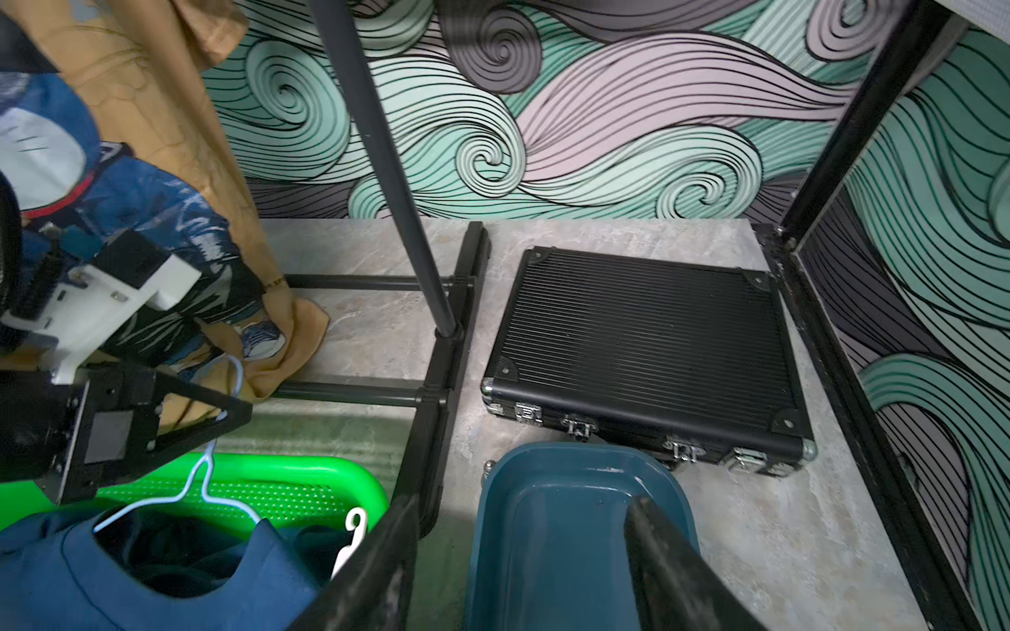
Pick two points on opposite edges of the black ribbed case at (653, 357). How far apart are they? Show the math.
Actual span ≈ 29.1 cm
Edges: (496, 335), (799, 379)
Span in the image = √((799 − 496)² + (379 − 335)²) = 306 px
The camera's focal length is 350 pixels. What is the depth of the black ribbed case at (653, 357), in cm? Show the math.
Distance = focal length × actual span / span in the image = 350 × 29.1 / 306 = 33.3 cm
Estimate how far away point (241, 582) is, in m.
0.241
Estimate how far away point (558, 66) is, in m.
0.448
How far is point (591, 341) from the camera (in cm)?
37.1
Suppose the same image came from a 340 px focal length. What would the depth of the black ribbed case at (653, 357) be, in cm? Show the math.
Distance = focal length × actual span / span in the image = 340 × 29.1 / 306 = 32.3 cm
